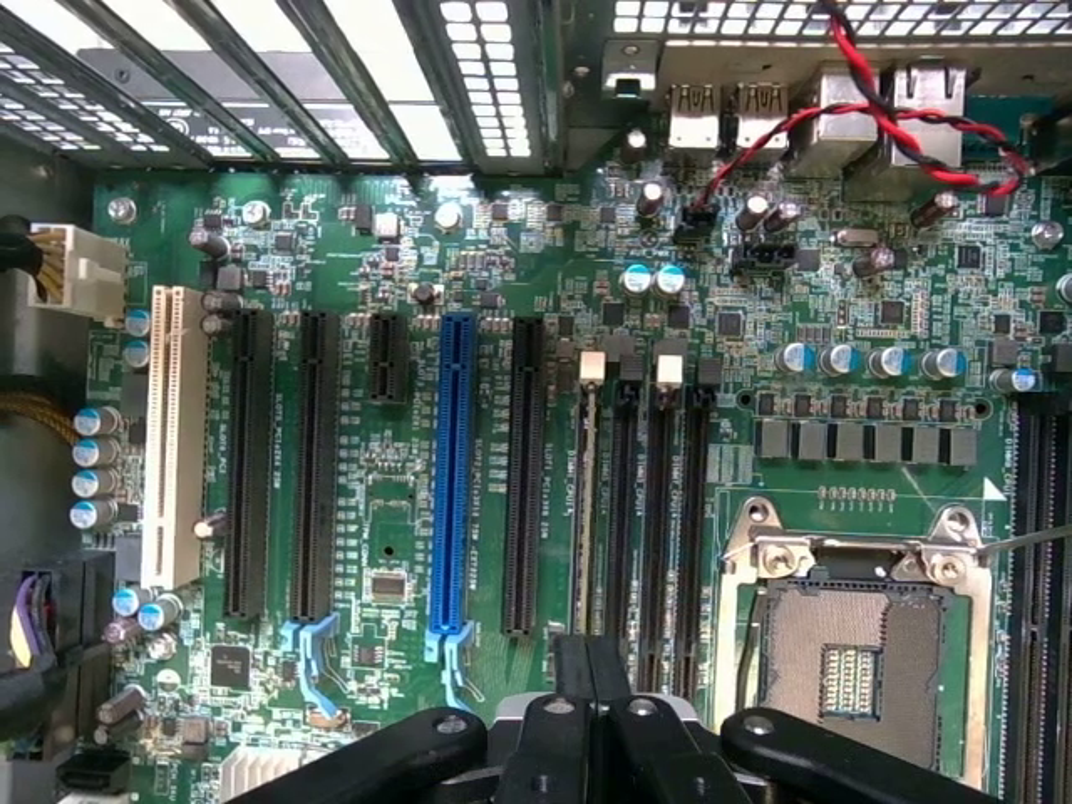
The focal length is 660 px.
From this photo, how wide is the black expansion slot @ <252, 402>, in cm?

About 1.2 cm across.

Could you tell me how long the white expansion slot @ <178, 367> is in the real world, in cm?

That's around 8.4 cm.

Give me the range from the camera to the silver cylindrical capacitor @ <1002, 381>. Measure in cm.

Looks like 18.4 cm.

